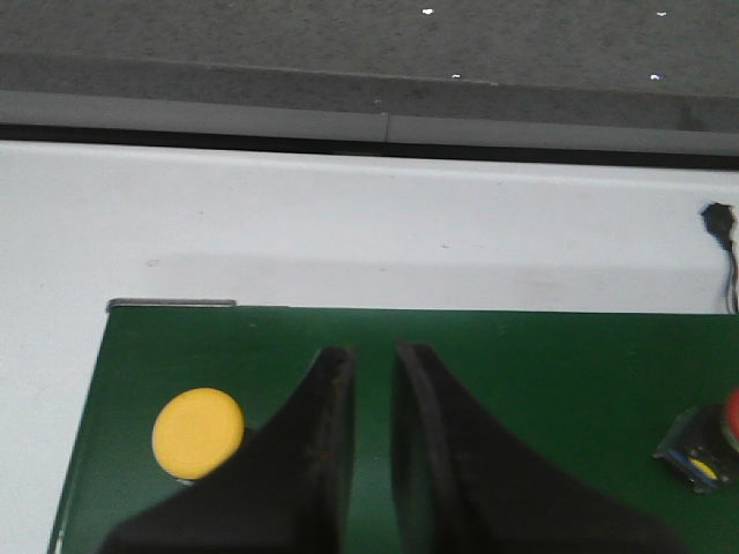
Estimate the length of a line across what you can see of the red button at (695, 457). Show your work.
True span ≈ 4.6 cm
Endpoints: (695, 406), (695, 492)
Span in the image = 492 − 406 = 86 px
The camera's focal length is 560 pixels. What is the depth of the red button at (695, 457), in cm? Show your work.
Depth = focal length × true span ÷ span in the image = 560 × 4.6 ÷ 86 = 30.0 cm
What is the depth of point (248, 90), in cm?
43.7
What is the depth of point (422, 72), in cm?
42.6
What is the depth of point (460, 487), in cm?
6.7
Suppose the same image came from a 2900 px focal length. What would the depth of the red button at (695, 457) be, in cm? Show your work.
Depth = focal length × true span ÷ span in the image = 2900 × 4.6 ÷ 86 = 155.1 cm
